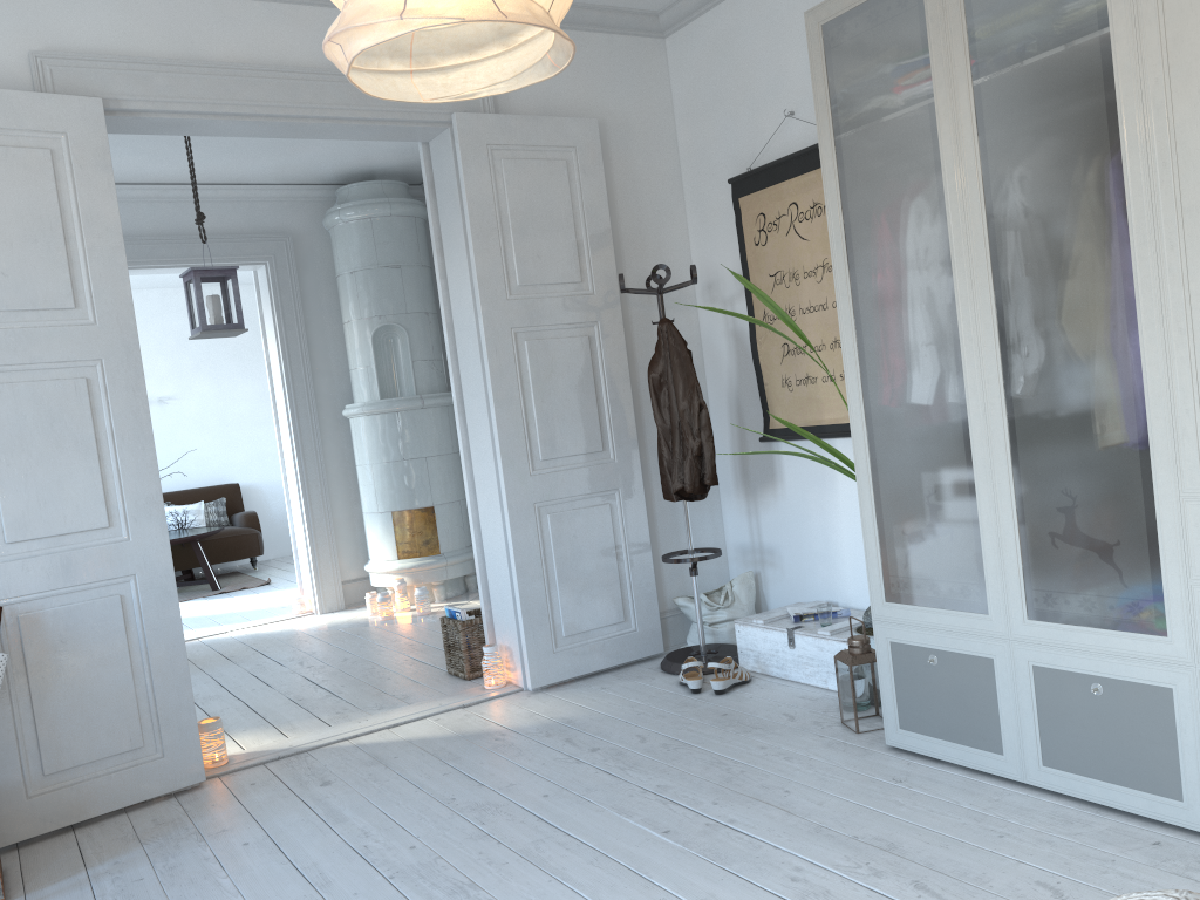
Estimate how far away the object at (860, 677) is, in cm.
334.9
